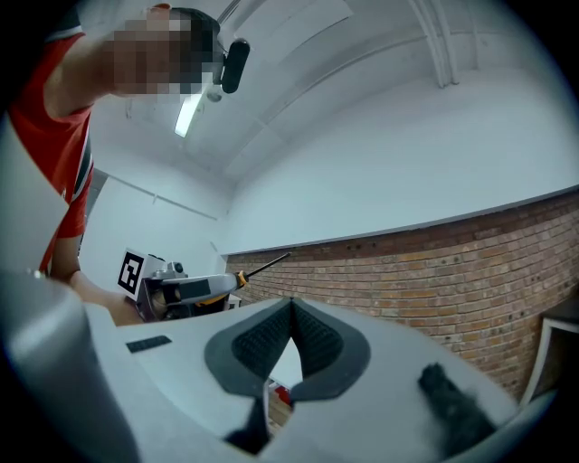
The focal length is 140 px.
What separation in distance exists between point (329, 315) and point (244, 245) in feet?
6.430

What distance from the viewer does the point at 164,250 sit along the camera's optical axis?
6.077ft

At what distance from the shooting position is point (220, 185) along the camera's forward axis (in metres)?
2.801

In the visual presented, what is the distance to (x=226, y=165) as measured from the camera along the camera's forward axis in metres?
2.605

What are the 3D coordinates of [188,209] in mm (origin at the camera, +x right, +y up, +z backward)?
(-1958, 430, -2264)

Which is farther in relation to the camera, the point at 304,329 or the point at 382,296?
the point at 382,296

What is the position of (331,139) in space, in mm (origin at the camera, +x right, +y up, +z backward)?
(472, 1055, -1362)

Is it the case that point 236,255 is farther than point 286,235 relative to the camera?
Yes

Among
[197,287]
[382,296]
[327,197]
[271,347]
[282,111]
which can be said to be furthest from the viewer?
[282,111]

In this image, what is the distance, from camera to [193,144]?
2.061 meters

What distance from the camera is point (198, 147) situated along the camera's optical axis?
216.0 centimetres

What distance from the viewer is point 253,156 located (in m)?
2.366

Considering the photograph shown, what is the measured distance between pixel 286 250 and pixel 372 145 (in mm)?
1367

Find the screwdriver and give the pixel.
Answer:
(263,265)

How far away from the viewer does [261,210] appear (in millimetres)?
1893

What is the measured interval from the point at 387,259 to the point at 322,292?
58.2 centimetres

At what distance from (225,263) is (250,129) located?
8.108 ft

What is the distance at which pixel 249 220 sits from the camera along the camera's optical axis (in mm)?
2048
